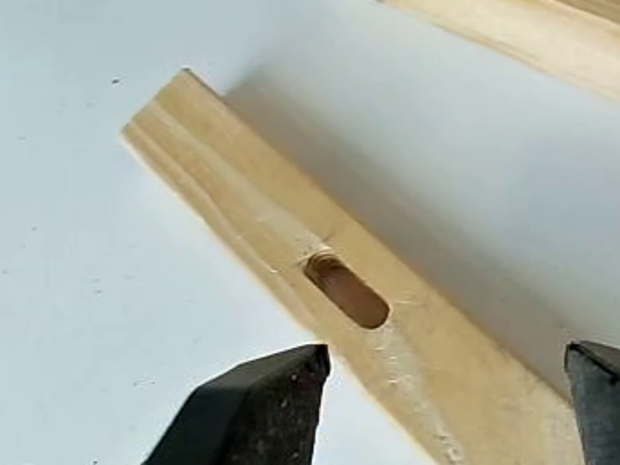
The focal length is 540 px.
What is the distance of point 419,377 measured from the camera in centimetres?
14.2

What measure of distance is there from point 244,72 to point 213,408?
20.7cm

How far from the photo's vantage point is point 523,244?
16.5 cm

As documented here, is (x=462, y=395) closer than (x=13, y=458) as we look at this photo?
Yes

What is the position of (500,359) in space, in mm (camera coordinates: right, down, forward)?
(50, 33, 136)

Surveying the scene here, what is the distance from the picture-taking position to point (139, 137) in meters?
0.222

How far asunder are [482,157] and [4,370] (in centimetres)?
18.5

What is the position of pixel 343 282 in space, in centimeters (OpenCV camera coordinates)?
(1.0, 1.5, 16.8)

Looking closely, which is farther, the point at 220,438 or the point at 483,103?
the point at 483,103

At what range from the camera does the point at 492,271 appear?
0.165 m

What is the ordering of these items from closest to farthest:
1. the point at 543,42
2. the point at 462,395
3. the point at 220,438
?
the point at 220,438
the point at 462,395
the point at 543,42

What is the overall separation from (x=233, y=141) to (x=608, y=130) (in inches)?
5.06

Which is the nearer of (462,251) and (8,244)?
(462,251)

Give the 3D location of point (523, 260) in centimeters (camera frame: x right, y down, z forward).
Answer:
(6.6, 0.8, 16.2)

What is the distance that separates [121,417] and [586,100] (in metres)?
0.192

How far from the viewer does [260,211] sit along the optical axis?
0.618ft

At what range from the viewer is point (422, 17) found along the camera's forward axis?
0.762ft

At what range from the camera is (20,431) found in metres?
0.200

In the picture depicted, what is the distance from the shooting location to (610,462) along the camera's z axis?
0.225ft

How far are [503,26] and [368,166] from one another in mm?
70

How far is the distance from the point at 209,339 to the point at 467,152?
0.110 metres

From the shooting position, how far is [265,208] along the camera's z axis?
0.619 ft

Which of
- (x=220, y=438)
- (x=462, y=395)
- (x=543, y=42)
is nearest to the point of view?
(x=220, y=438)
